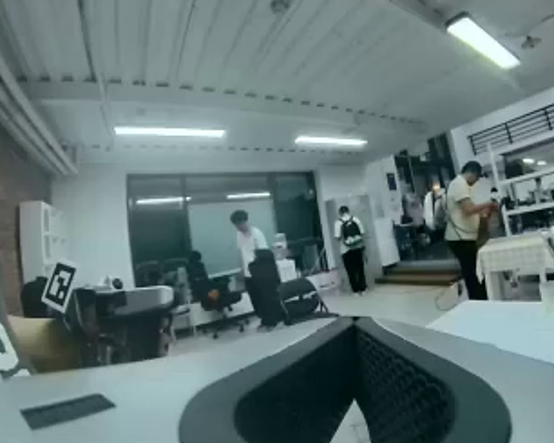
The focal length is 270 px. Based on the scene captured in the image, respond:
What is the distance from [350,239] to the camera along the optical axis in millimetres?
4541

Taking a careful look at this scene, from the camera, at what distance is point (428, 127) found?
4.250m

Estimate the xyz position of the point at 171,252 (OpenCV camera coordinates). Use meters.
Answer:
(-1.785, 0.527, 4.780)

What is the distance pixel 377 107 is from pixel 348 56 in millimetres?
1433

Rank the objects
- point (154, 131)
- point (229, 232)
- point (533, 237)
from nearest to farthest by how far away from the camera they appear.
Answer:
point (533, 237) → point (154, 131) → point (229, 232)

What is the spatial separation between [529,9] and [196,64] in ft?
10.699

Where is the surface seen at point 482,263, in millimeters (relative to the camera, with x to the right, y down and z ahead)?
(1827, 445, 2038)

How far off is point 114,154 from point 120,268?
1.764 metres

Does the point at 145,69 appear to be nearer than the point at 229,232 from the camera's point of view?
Yes

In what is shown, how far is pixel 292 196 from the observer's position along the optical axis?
224.64 inches

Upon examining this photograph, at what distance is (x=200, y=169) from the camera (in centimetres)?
495.4

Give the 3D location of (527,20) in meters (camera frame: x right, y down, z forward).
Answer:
(2.315, -1.967, 1.474)

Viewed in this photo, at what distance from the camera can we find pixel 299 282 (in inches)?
115.07

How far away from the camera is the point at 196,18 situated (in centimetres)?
184.8

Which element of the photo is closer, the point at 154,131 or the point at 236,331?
the point at 154,131

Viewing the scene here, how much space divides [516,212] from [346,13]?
3120mm

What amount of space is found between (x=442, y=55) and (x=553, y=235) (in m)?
2.612

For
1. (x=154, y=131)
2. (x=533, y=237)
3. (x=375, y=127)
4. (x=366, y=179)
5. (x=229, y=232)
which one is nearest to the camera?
(x=533, y=237)

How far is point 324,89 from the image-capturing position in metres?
3.041

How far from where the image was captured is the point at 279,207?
5591mm

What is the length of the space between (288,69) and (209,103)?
973mm

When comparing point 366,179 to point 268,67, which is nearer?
point 268,67

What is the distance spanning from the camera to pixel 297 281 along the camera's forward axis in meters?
2.930
